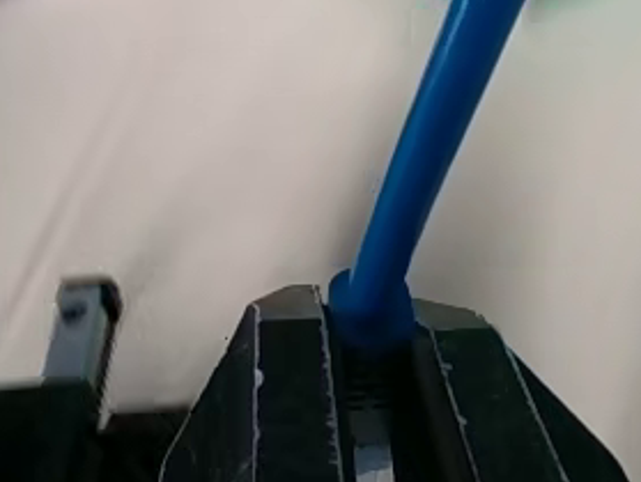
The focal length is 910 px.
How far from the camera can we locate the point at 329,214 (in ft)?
0.71

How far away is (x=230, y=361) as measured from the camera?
0.09 meters

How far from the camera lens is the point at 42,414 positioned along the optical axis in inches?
6.33

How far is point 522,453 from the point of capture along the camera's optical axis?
0.07m

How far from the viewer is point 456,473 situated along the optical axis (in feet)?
0.23

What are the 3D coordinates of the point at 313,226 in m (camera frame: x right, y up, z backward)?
(-0.002, 0.003, -0.218)

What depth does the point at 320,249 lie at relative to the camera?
0.21m

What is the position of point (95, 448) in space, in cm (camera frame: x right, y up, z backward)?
(-4.1, -3.8, -16.3)

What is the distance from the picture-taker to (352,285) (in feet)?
0.30

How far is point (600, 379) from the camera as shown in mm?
152

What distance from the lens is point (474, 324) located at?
0.10m

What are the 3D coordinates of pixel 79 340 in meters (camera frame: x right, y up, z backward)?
(-0.049, -0.020, -0.181)
